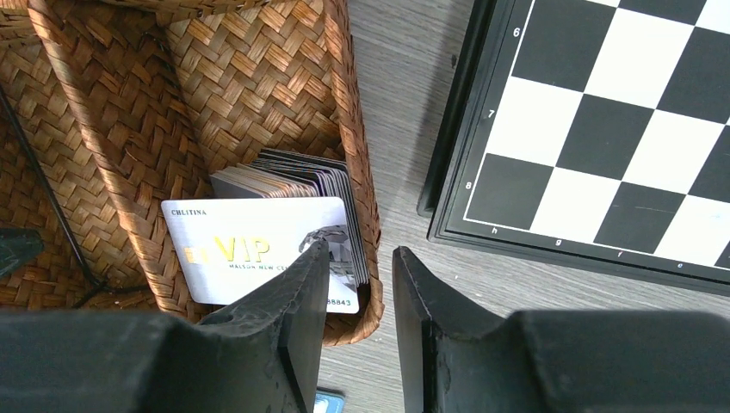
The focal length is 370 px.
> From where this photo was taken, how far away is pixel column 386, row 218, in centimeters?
About 23.1cm
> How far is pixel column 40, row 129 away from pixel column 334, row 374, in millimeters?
About 242mm
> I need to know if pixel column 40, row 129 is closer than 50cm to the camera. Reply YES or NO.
YES
